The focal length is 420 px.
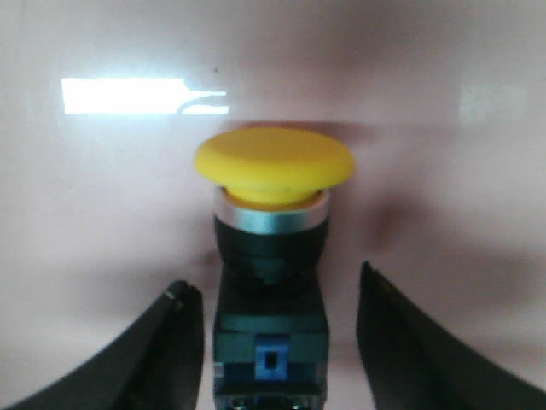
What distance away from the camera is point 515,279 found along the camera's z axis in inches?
5.72

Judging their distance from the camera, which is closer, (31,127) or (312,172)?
(312,172)

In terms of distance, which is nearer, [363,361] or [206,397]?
[363,361]

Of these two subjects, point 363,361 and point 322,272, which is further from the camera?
point 322,272

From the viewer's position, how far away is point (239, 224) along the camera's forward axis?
3.77 inches

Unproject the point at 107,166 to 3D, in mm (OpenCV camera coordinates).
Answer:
(-50, -9, 129)

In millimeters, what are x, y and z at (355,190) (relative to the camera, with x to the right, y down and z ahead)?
(27, -1, 134)

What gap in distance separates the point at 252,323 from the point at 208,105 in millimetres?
64

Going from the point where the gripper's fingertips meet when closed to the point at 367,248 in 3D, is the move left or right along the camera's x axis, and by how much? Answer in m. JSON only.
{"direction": "right", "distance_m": 0.029}

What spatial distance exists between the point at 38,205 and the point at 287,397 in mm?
93

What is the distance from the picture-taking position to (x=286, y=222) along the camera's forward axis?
9.4 centimetres

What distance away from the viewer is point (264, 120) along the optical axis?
12.6 cm

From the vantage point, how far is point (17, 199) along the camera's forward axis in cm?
13.1

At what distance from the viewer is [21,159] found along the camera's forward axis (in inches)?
5.01

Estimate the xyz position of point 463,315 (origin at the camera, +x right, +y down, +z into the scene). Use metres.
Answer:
(0.067, 0.042, 0.148)

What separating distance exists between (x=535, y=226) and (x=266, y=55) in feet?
0.34

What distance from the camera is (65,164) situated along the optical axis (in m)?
0.13

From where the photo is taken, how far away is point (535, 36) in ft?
0.41

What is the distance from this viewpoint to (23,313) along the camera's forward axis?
0.14m

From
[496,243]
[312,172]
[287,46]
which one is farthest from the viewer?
[496,243]

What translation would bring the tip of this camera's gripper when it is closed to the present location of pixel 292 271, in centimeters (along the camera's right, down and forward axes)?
(0.2, -1.4, -1.7)

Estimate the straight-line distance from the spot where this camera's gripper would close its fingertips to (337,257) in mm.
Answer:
32

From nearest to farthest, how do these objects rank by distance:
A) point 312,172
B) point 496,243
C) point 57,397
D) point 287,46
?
point 57,397 → point 312,172 → point 287,46 → point 496,243

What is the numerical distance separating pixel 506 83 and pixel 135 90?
110 mm

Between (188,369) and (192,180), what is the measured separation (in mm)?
55

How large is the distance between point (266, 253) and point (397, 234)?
6.0 cm

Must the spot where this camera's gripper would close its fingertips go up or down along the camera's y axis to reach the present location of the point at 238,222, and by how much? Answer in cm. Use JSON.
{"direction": "up", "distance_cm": 2.6}
